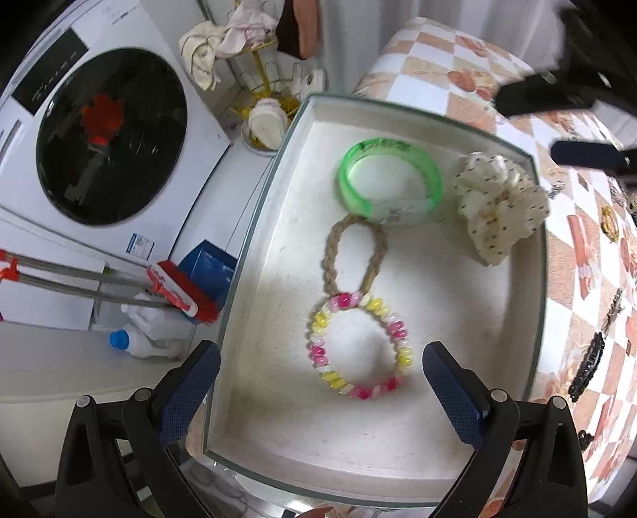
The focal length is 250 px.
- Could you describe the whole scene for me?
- A metal-looking tray with a few wrist and hair accessories sits at the edge of a table covered with a checked, patterned cloth. To the left are a white front-loading washing machine, a red and blue cleaning tool and a white bottle with a blue cap. Black gripper parts show along the bottom and at the upper right.
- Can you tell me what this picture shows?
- A pale tray with a dark rim holds a green wristband, a brown hair tie, a beaded bracelet and a polka-dot scrunchie, with black gripper jaws reaching in from the bottom of the view.
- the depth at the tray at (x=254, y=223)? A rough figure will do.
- Roughly 15 centimeters.
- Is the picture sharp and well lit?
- It is bright and mostly clear, with a wide-angle distortion that bends the edges.
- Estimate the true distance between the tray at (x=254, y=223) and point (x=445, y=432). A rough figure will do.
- Just about 21 centimeters.
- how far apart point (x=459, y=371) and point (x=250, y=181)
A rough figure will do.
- Just about 93 centimeters.
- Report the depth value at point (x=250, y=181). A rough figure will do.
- It's roughly 86 centimeters from the lens.
